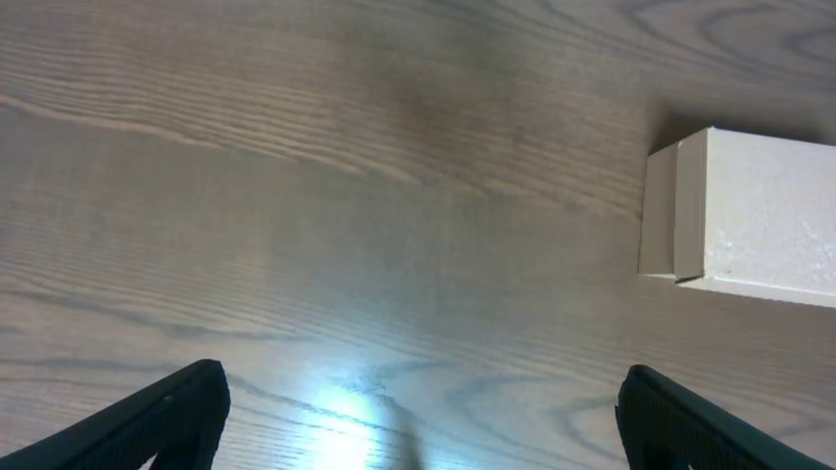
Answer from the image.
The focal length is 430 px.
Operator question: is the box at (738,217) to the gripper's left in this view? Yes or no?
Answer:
no
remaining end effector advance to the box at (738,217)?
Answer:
264 millimetres
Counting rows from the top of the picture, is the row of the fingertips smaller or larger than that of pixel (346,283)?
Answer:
larger
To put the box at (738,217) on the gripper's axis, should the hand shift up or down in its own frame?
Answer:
down
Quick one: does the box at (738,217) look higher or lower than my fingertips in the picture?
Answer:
higher
